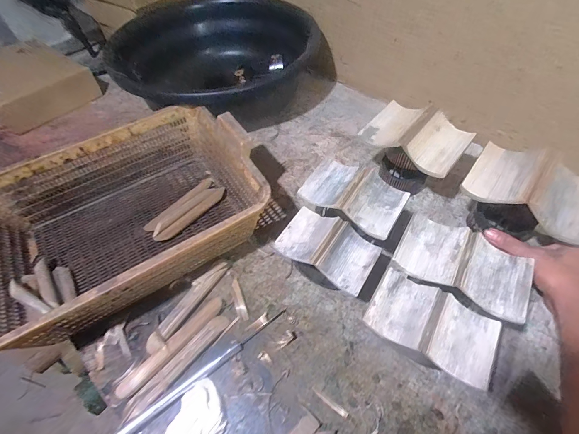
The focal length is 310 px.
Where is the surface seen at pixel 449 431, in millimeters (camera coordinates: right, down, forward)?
(183, 245, 348)

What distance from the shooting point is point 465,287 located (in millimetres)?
323

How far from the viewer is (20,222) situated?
48.5 centimetres

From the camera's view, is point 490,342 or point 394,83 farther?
point 394,83

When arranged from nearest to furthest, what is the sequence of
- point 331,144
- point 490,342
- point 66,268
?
point 490,342 < point 66,268 < point 331,144

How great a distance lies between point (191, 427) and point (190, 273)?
200 millimetres

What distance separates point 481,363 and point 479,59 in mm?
505

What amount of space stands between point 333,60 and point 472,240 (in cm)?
58.3

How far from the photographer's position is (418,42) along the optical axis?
1.995 feet

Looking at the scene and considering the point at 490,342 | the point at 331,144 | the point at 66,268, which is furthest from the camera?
the point at 331,144

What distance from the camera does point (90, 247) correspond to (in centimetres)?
51.2

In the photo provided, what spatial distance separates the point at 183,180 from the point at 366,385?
1.553 ft

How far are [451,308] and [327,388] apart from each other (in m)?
0.178

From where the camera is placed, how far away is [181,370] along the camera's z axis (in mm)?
381

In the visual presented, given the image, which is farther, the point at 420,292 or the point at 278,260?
the point at 278,260

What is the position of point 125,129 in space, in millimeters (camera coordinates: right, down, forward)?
(-280, -149, 520)

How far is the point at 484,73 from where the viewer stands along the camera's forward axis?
1.799ft

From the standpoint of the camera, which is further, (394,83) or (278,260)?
(394,83)

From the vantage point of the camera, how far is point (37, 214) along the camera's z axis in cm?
51.2

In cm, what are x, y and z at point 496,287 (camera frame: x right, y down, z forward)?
(22.6, 7.7, 33.3)

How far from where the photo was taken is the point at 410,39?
62.0 centimetres

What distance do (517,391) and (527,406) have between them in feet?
0.051

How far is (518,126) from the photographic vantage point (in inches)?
21.75
